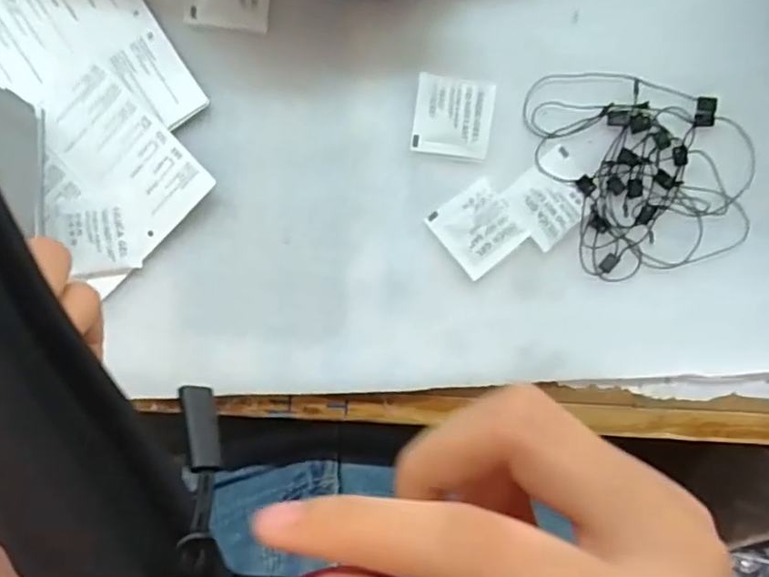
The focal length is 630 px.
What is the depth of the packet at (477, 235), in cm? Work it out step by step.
Opposite edges: (452, 197), (503, 259)
Real span ≈ 4.3 cm
Span in pixels = sqrt((503 - 452)^2 + (259 - 197)^2) = 80 px
Depth = focal length * real span / span in pixels = 630 * 4.3 / 80 = 33.9 cm
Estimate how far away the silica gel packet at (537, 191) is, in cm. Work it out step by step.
Opposite edges: (520, 223), (580, 167)
Real span ≈ 4.3 cm
Span in pixels = sqrt((580 - 520)^2 + (223 - 167)^2) = 82 px
Depth = focal length * real span / span in pixels = 630 * 4.3 / 82 = 33.0 cm
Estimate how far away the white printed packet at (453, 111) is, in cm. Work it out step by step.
Opposite edges: (456, 77), (446, 156)
Real span ≈ 4.2 cm
Span in pixels = sqrt((456 - 446)^2 + (156 - 77)^2) = 80 px
Depth = focal length * real span / span in pixels = 630 * 4.2 / 80 = 33.1 cm
